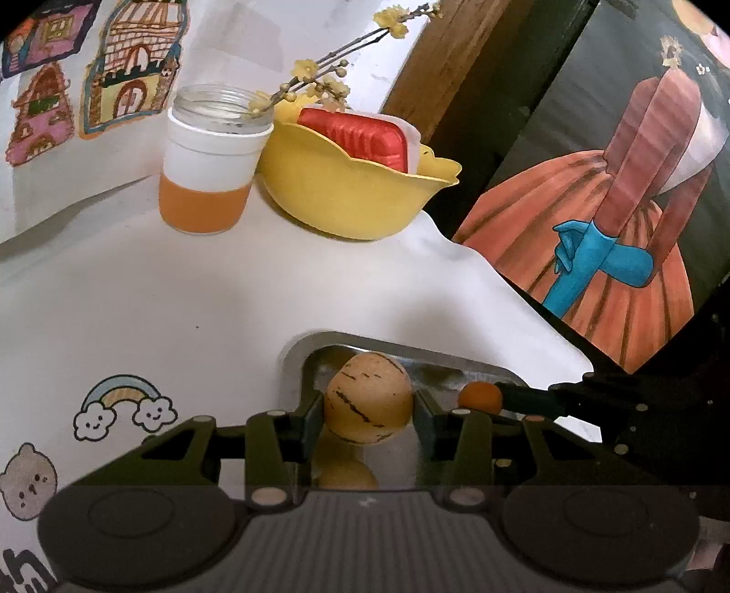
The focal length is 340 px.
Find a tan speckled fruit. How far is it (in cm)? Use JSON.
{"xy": [368, 398], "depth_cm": 14.5}
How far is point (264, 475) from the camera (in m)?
0.068
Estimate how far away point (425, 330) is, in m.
0.288
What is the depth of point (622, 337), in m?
0.643
